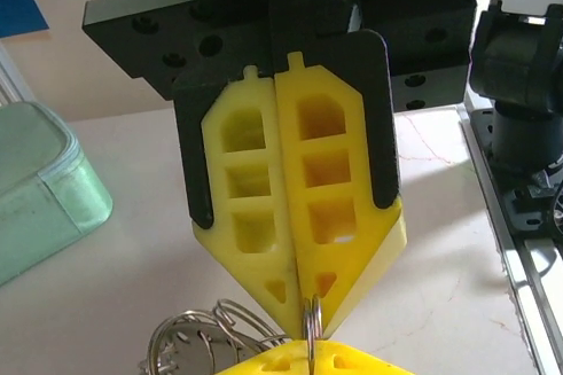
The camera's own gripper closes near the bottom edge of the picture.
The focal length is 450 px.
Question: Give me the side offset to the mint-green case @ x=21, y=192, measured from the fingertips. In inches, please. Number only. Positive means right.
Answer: -10.8

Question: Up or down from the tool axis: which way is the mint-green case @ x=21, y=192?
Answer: down

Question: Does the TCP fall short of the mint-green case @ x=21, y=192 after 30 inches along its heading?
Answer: No.

